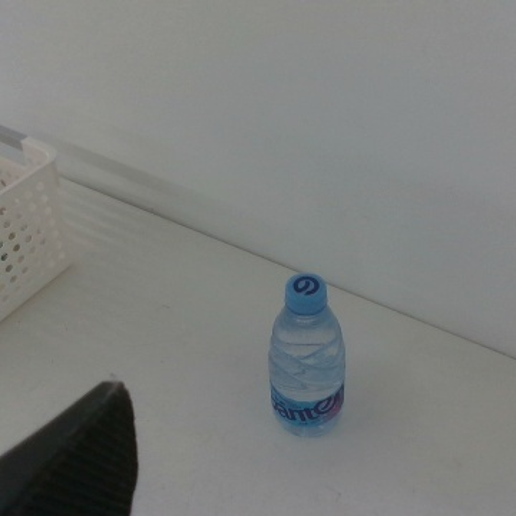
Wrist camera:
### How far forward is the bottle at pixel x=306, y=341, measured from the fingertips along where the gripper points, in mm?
344

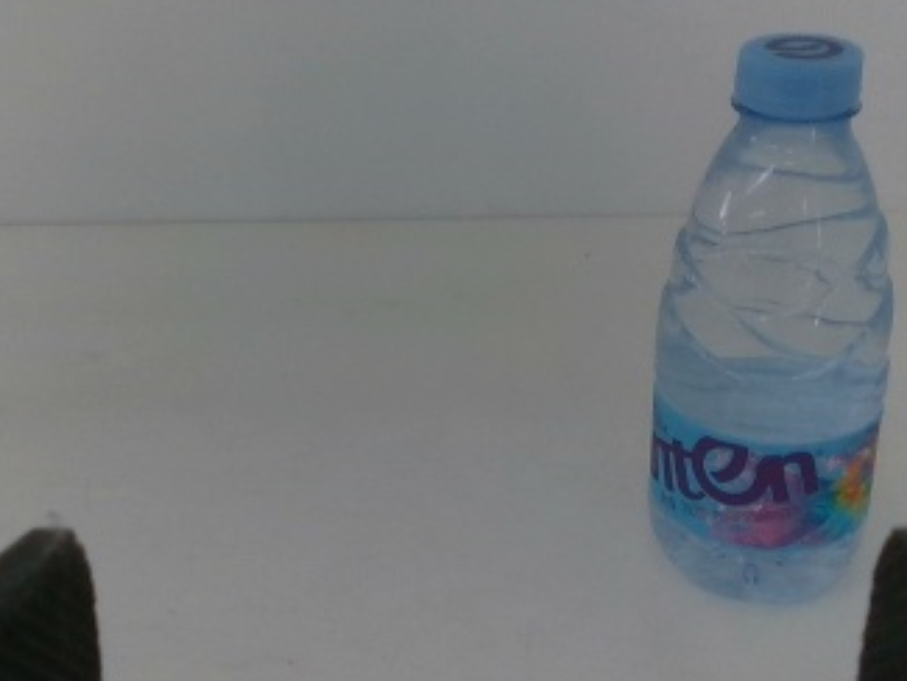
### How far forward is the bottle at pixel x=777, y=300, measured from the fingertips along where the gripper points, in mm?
211

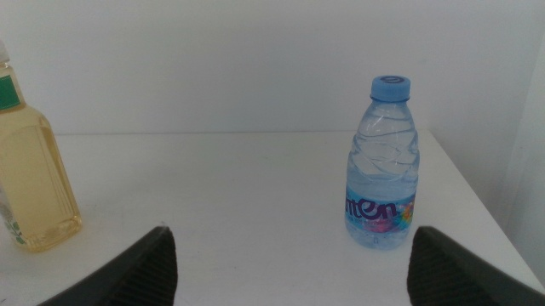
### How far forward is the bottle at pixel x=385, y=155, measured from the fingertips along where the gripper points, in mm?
210

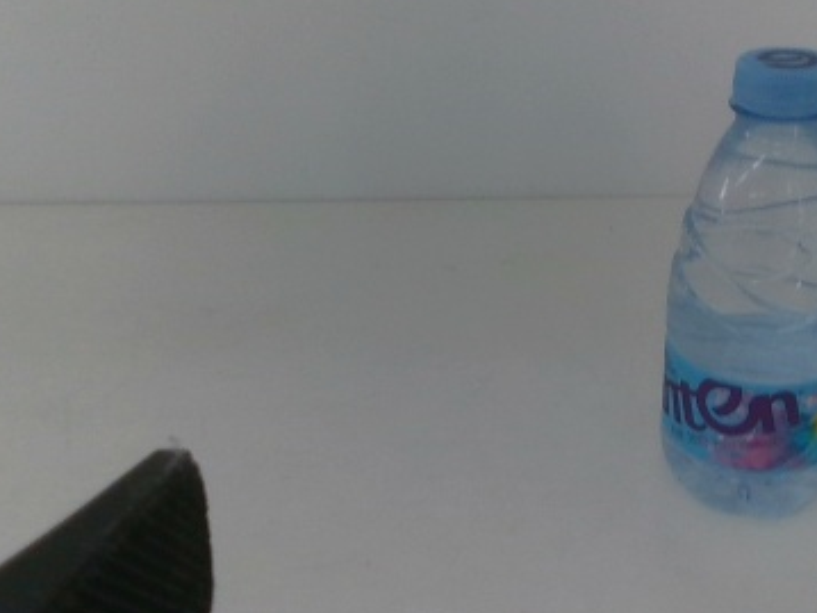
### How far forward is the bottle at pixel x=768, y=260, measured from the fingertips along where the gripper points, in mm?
210

